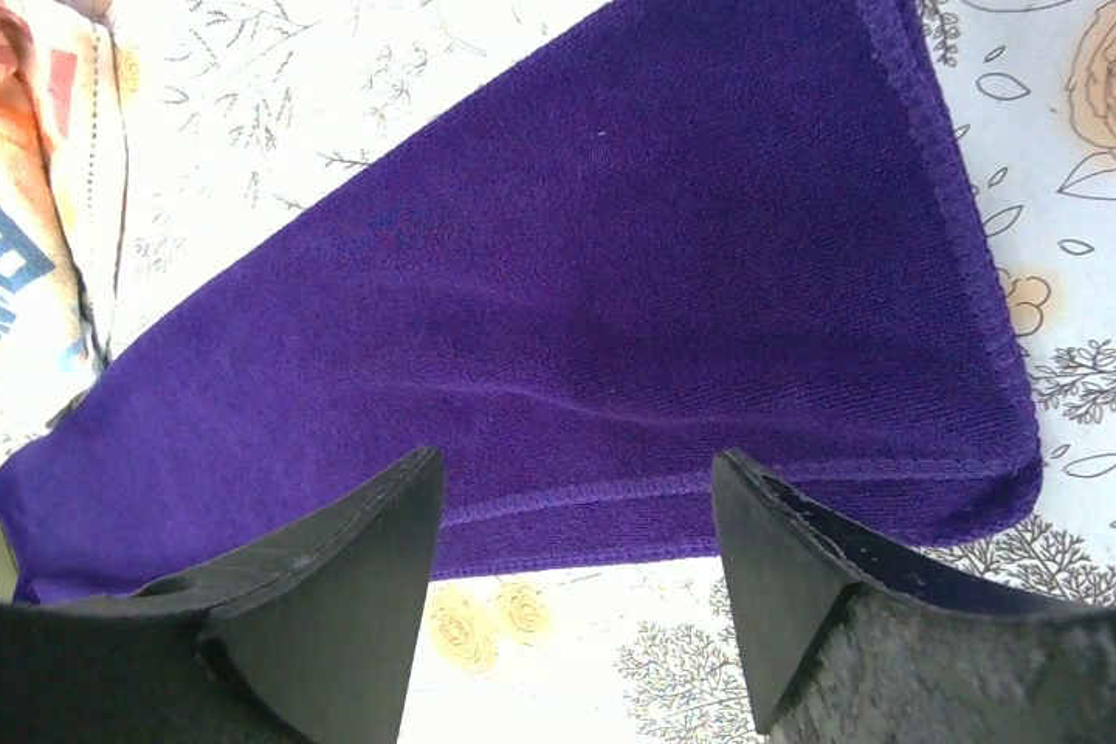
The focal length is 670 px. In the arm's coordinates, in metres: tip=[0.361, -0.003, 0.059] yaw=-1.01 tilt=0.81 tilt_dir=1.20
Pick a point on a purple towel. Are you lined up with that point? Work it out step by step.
Purple towel: at (648, 272)
Spot straight below the gripper: (667, 405)
Error right in the image ≈ -0.008 m
Error up in the image ≈ 0.036 m
Image right, in the arm's axes = (cos(yaw), sin(yaw)) = (cos(-1.01), sin(-1.01)) = (0.532, -0.847)
Image up, in the arm's axes = (-sin(yaw), cos(yaw)) = (0.847, 0.532)
Move = error right × image right + error up × image up = -0.008 × (0.532, -0.847) + 0.036 × (0.847, 0.532) = (0.026, 0.026) m
Target = tip + move = (0.361, -0.003) + (0.026, 0.026) = (0.387, 0.023) m
Distance to move = √(0.026² + 0.026²) = 0.037 m
Lined up (within 0.02 m)? 0.037 ≥ 0.02, so no
